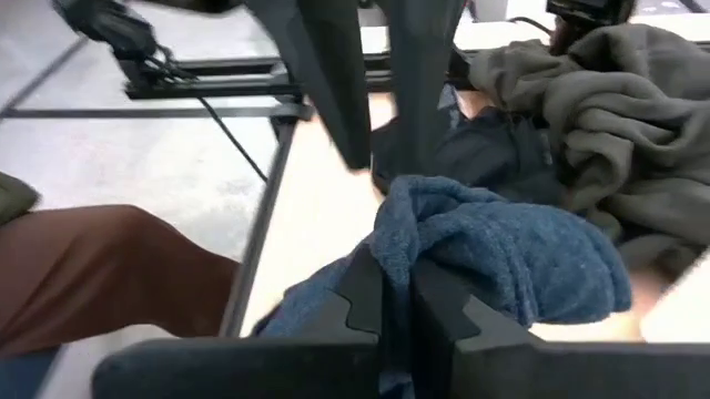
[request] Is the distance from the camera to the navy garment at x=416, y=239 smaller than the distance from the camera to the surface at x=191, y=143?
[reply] Yes
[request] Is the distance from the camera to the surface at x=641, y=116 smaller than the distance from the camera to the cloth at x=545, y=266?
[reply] No
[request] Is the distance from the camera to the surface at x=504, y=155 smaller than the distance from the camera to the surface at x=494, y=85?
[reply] Yes
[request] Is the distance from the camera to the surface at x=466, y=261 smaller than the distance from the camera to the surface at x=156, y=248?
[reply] Yes
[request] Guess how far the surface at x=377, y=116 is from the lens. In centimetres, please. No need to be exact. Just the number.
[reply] 48
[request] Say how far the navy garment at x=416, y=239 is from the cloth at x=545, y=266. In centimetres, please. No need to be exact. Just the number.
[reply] 4
